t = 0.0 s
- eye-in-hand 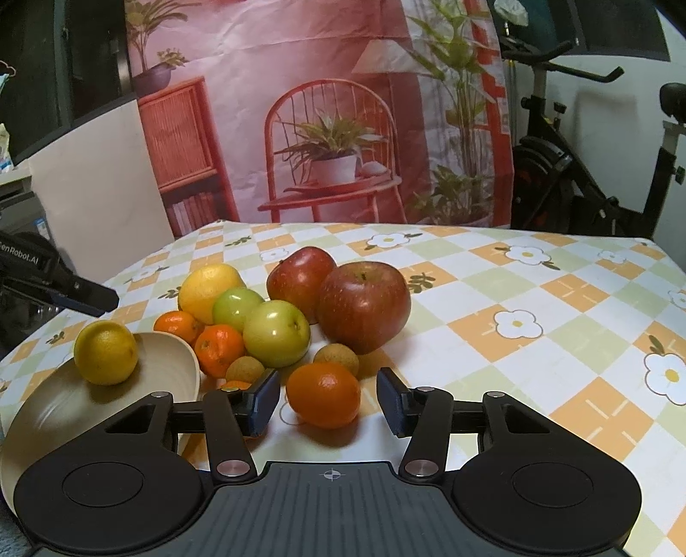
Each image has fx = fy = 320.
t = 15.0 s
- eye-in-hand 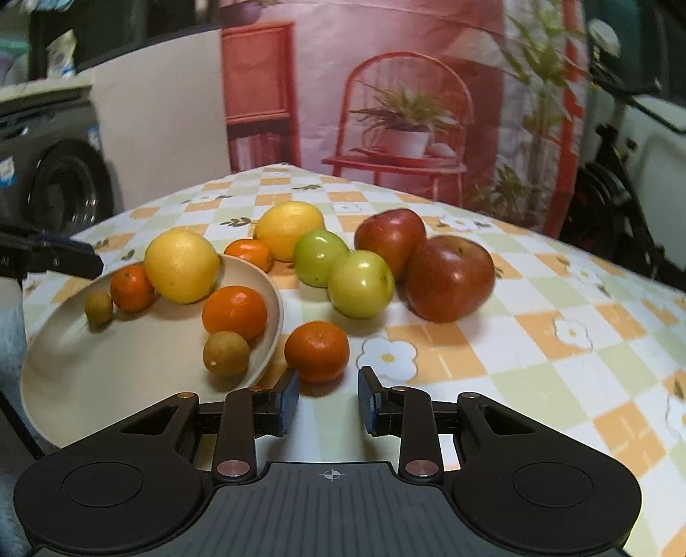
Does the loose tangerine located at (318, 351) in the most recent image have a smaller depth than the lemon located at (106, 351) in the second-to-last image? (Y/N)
Y.
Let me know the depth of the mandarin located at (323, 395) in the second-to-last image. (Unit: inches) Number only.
5.7
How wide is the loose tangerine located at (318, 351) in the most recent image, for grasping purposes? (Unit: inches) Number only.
1.3
